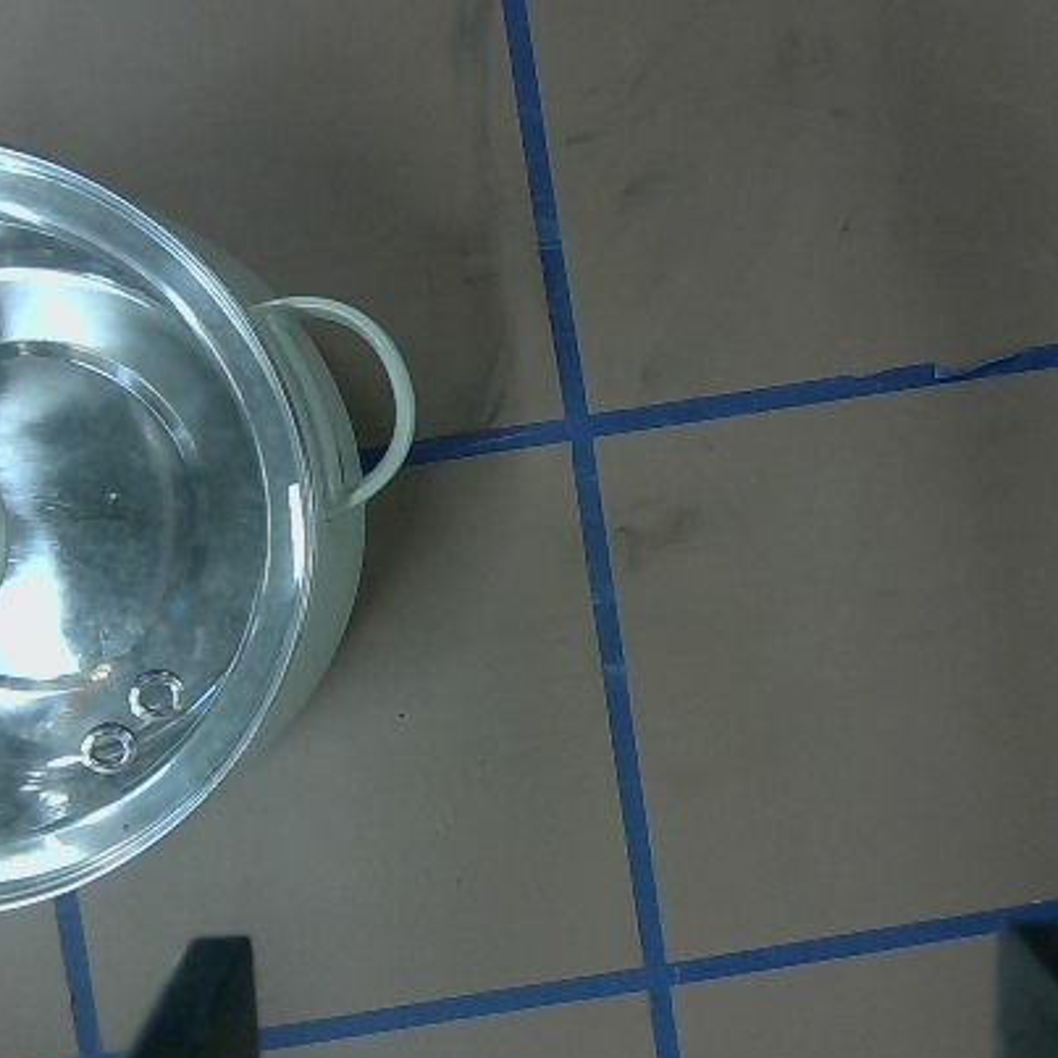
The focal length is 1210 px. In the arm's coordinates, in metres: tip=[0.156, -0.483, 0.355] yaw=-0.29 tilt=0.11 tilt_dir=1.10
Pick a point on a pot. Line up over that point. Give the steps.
Pot: pixel (27, 489)
Spot straight below the gripper: (542, 652)
Error right in the image: about -0.183 m
Error up in the image: about 0.071 m
Image right, in the arm's axes = (cos(yaw), sin(yaw)) = (cos(-0.29), sin(-0.29)) = (0.958, -0.286)
Image up, in the arm's axes = (-sin(yaw), cos(yaw)) = (0.286, 0.958)
Move = error right * image right + error up * image up = -0.183 * (0.958, -0.286) + 0.071 * (0.286, 0.958) = (-0.155, 0.120) m
Target = tip + move = (0.156, -0.483) + (-0.155, 0.120) = (0.001, -0.363) m
Length of the move = sqrt((-0.155)^2 + 0.120^2) = 0.196 m
Lined up already (within 0.02 m)? 0.196 >= 0.02, so no
